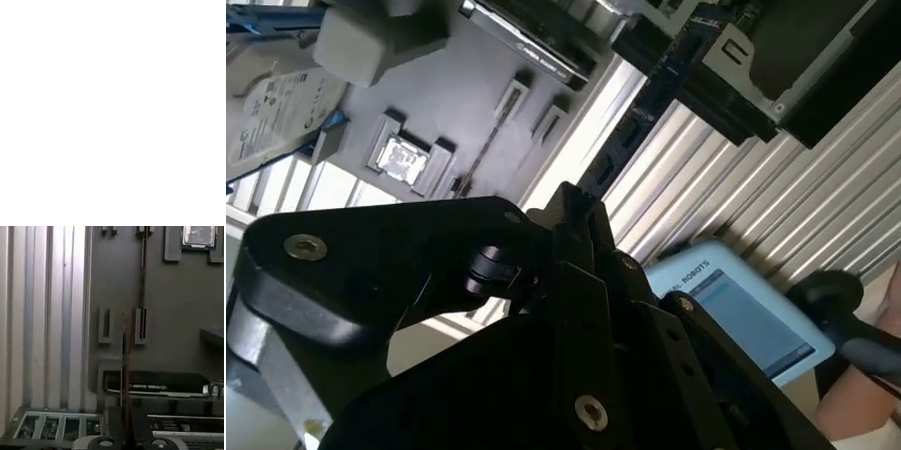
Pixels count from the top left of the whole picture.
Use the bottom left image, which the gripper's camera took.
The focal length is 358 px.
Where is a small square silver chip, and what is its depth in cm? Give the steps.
Location: (199, 230)
Edge pixels: (183, 229), (216, 231)
Span in pixels = sqrt((216 - 183)^2 + (231 - 229)^2) = 33 px
Actual span: about 3.4 cm
Distance from the camera = focal length * actual span / span in pixels = 358 * 3.4 / 33 = 36.9 cm
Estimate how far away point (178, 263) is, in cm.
36.7
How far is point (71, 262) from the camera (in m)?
0.372
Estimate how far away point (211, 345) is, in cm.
37.6
